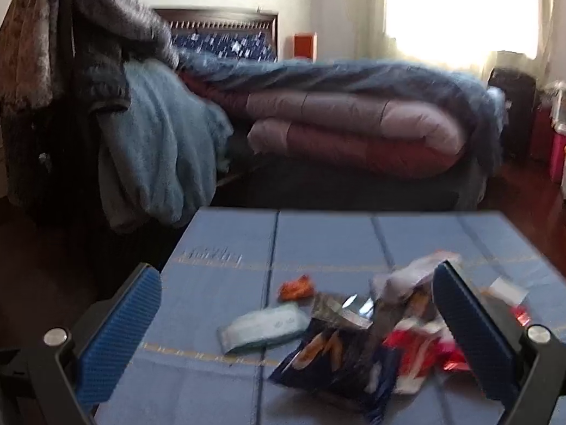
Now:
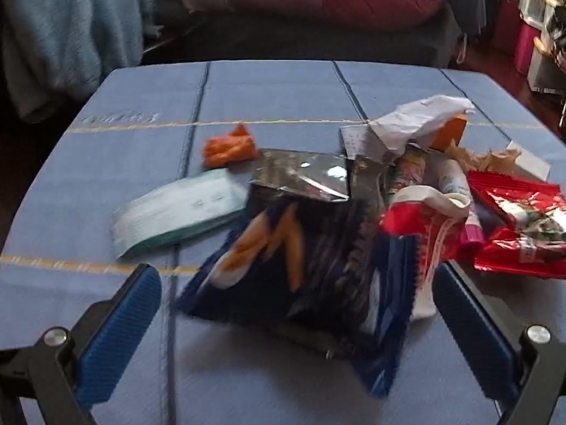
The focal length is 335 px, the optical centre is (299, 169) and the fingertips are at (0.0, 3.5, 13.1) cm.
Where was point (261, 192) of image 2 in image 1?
[318, 322]
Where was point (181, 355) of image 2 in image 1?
[265, 407]
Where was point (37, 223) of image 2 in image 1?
[159, 323]
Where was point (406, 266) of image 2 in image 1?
[395, 362]
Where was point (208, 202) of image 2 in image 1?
[284, 323]
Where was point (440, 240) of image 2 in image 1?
[421, 350]
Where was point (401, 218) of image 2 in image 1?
[396, 338]
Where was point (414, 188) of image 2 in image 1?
[405, 322]
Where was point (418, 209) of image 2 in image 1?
[406, 333]
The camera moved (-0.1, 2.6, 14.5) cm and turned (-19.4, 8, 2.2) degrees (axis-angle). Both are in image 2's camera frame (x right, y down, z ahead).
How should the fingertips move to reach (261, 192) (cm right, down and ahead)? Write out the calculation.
In image 1: (318, 322)
Lens distortion: too large to triangulate
Depth by eye ≈ 20.0 cm
Right of the camera = (x - centre x) · depth / focal length = (261 - 299) · 20.0 / 335 = -2.3 cm
Down from the camera = (y - centre y) · depth / focal length = (192 - 169) · 20.0 / 335 = 1.4 cm
Offset = (right, down, depth) - fingertips = (-2.3, 1.4, 20.0) - (0.0, 3.5, 13.1) = (-2.3, -2.1, 6.9) cm
Between the fingers? no
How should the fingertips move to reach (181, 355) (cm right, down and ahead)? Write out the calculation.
In image 1: (265, 407)
Lens distortion: too large to triangulate
Depth by eye ≈ 14.4 cm
Right of the camera ≈ -6.0 cm
Down from the camera ≈ 9.5 cm
Offset = (right, down, depth) - fingertips = (-6.0, 9.5, 14.4) - (0.0, 3.5, 13.1) = (-6.0, 6.0, 1.3) cm
Between the fingers? no
